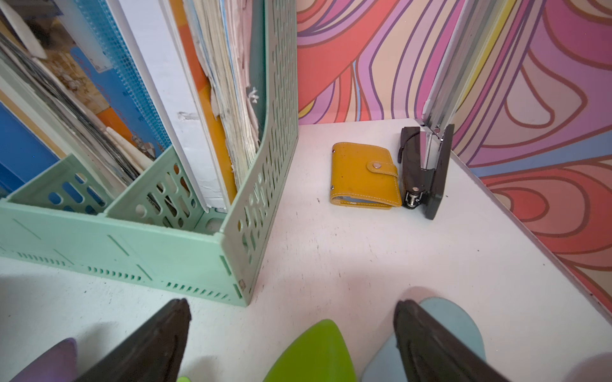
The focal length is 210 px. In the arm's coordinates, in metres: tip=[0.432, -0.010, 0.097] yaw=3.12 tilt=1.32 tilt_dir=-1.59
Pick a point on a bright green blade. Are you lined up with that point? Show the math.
Bright green blade: at (311, 353)
Going straight down, the gripper lands at: (298, 363)
Offset right in the image ≈ 0.010 m
Offset up in the image ≈ 0.005 m
Image right, in the arm's axes = (cos(yaw), sin(yaw)) = (cos(3.12), sin(3.12)) = (-1.000, 0.022)
Image up, in the arm's axes = (-sin(yaw), cos(yaw)) = (-0.022, -1.000)
Move = offset right × image right + offset up × image up = 0.010 × (-1.000, 0.022) + 0.005 × (-0.022, -1.000) = (-0.010, -0.005) m
Goal = tip + move = (0.432, -0.010) + (-0.010, -0.005) = (0.422, -0.015) m
Distance to move = √((-0.010)² + (-0.005)²) = 0.011 m
Lined up (within 0.02 m)? 0.011 < 0.02, so yes
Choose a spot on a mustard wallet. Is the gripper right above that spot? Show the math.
Mustard wallet: at (364, 175)
Going straight down, the gripper lands at: (298, 363)
Offset right in the image ≈ 0.088 m
Offset up in the image ≈ 0.187 m
Image right, in the arm's axes = (cos(yaw), sin(yaw)) = (cos(3.12), sin(3.12)) = (-1.000, 0.022)
Image up, in the arm's axes = (-sin(yaw), cos(yaw)) = (-0.022, -1.000)
Move = offset right × image right + offset up × image up = 0.088 × (-1.000, 0.022) + 0.187 × (-0.022, -1.000) = (-0.092, -0.185) m
Goal = tip + move = (0.432, -0.010) + (-0.092, -0.185) = (0.340, -0.195) m
Distance to move = √((-0.092)² + (-0.185)²) = 0.207 m
Lined up (within 0.02 m)? 0.207 ≥ 0.02, so no
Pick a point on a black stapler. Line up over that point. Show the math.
Black stapler: at (424, 172)
Going straight down, the gripper lands at: (298, 363)
Offset right in the image ≈ 0.163 m
Offset up in the image ≈ 0.185 m
Image right, in the arm's axes = (cos(yaw), sin(yaw)) = (cos(3.12), sin(3.12)) = (-1.000, 0.022)
Image up, in the arm's axes = (-sin(yaw), cos(yaw)) = (-0.022, -1.000)
Move = offset right × image right + offset up × image up = 0.163 × (-1.000, 0.022) + 0.185 × (-0.022, -1.000) = (-0.167, -0.181) m
Goal = tip + move = (0.432, -0.010) + (-0.167, -0.181) = (0.265, -0.191) m
Distance to move = √((-0.167)² + (-0.181)²) = 0.246 m
Lined up already (within 0.02 m)? 0.246 ≥ 0.02, so no
